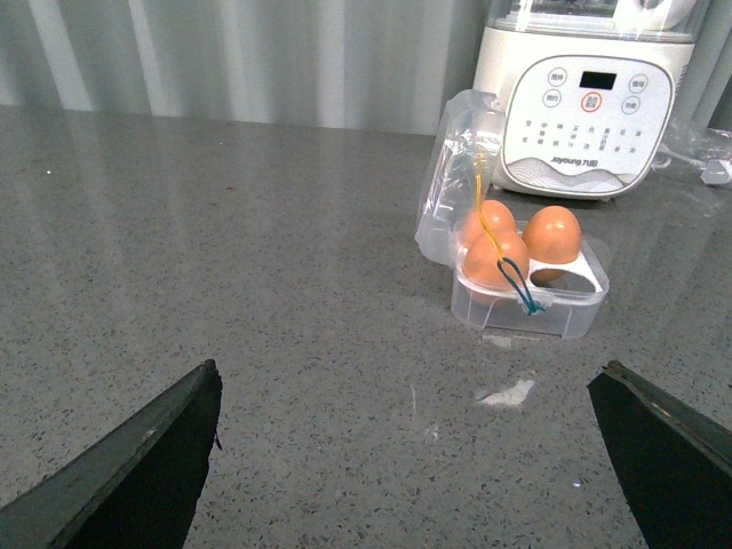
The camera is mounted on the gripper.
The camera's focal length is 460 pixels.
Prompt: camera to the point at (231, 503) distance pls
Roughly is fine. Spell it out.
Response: twenty centimetres

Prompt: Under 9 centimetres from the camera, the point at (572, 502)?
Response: no

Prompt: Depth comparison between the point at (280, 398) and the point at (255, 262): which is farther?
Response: the point at (255, 262)

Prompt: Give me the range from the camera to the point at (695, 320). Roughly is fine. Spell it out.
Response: thirty-four centimetres

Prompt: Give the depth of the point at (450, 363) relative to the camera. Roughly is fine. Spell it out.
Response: twenty-nine centimetres

